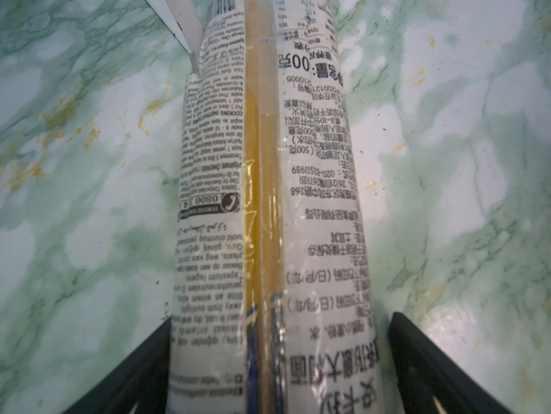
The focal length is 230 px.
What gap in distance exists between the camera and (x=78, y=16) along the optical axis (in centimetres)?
16.7

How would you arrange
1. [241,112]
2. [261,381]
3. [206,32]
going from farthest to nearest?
[206,32], [241,112], [261,381]

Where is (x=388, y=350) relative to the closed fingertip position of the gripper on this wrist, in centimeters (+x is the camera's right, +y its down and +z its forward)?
(4.3, 1.0, 0.1)

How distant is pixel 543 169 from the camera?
0.348 ft

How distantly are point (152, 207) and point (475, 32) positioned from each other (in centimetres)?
21.0

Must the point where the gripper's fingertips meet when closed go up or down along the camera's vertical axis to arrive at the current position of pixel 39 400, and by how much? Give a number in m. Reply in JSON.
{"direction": "down", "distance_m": 0.033}

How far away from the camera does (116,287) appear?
0.118 metres

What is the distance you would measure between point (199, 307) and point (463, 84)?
16.6cm

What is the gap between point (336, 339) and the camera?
7.4 cm

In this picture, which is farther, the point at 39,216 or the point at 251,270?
the point at 39,216

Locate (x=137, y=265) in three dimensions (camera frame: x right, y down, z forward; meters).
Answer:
(-0.068, 0.027, 0.119)

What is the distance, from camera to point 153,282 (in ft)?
0.381

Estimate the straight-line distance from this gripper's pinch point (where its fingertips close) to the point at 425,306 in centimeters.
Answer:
6.2

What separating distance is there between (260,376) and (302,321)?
2.0 centimetres

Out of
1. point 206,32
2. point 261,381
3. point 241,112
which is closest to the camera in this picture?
point 261,381

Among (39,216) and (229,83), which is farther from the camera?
(39,216)

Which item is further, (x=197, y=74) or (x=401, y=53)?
(x=401, y=53)

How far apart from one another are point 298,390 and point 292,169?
6.5cm

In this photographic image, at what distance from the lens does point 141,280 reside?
0.117 meters

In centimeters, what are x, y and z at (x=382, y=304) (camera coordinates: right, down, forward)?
(4.7, 3.9, 10.2)

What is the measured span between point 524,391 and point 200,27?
21.5 centimetres

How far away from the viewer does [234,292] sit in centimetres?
8.0

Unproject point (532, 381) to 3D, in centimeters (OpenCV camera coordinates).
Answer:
(10.0, 6.4, 9.0)

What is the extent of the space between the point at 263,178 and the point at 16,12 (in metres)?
0.247

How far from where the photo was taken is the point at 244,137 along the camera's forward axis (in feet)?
0.295

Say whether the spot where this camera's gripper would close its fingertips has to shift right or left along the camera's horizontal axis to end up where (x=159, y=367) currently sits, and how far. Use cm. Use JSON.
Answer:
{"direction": "left", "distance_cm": 4.3}

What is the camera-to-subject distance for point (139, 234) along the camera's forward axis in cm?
12.3
